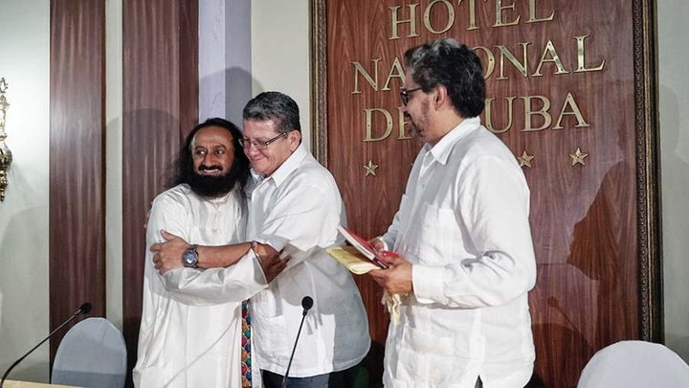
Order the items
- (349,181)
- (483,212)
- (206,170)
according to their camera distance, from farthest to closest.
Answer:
(349,181), (206,170), (483,212)

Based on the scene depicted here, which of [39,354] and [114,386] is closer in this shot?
[114,386]

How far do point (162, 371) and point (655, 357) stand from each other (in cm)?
170

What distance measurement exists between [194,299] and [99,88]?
1696 mm

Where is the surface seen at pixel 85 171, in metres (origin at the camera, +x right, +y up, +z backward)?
(-1.38, 0.12, -3.40)

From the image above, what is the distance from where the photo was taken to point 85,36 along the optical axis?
3.44m

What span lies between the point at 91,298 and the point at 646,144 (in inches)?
111

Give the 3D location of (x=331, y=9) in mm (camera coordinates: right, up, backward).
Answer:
(-67, 957, -3293)

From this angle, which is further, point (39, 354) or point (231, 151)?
point (39, 354)

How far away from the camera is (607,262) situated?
9.12ft

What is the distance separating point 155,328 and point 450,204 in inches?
51.1

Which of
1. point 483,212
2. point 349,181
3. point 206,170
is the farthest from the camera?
point 349,181

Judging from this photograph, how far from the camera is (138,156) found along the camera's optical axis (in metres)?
3.27

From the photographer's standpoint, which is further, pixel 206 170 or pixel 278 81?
pixel 278 81

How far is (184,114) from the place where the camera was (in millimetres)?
3217

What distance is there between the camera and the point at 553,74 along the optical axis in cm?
288

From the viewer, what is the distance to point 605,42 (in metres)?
2.78

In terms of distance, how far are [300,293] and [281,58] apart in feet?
5.20

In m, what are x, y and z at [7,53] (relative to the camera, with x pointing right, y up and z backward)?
(-1.98, 0.83, -3.74)

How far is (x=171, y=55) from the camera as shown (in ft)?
10.5

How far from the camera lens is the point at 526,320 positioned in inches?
68.8

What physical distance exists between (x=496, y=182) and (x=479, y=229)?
0.12 m

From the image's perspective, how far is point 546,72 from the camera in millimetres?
2889
